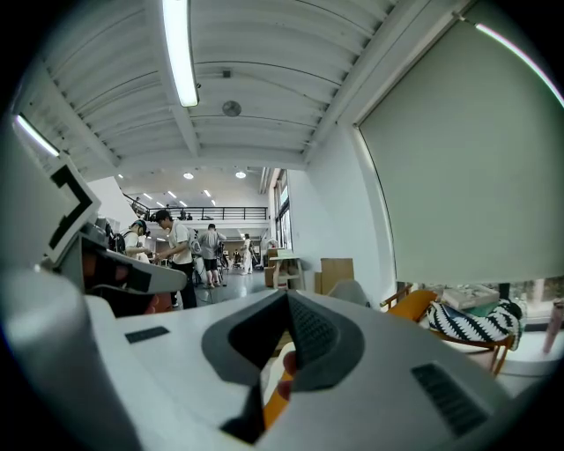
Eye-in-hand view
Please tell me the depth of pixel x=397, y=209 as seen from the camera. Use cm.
97.5 centimetres
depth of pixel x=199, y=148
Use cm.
173.6 centimetres
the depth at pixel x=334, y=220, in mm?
1602 millimetres
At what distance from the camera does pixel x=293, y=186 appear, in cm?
316.9 centimetres
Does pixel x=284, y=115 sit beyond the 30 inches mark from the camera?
Yes
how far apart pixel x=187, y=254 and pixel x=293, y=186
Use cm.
260.0 centimetres
